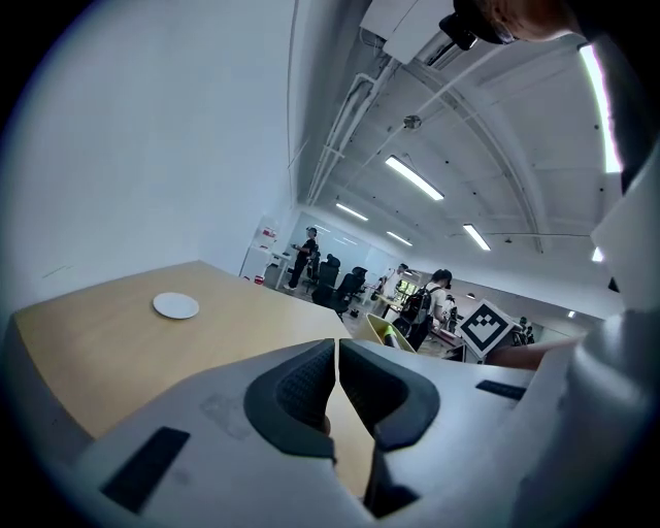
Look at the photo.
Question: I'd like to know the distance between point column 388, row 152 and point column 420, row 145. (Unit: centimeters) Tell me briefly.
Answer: Going straight from point column 388, row 152 to point column 420, row 145 covers 67.1 centimeters.

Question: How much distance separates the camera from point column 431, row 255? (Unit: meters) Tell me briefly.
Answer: Relative to the camera, point column 431, row 255 sits at a depth of 4.707 meters.

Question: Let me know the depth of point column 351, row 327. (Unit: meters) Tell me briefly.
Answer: From the viewpoint of this photo, point column 351, row 327 is 2.769 meters away.

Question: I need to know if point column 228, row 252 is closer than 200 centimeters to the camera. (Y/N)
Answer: Y

